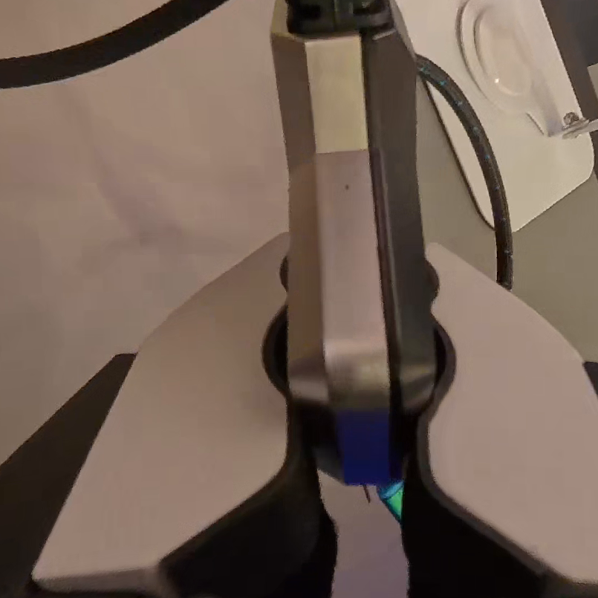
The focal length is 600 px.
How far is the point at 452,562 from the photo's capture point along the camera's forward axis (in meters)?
0.069

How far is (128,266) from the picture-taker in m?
0.255

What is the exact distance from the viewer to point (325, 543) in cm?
28.5

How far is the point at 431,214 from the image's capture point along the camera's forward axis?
0.359 m

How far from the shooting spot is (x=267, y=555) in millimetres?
71

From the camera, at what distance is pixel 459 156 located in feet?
1.224

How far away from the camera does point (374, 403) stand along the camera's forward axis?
0.249 feet
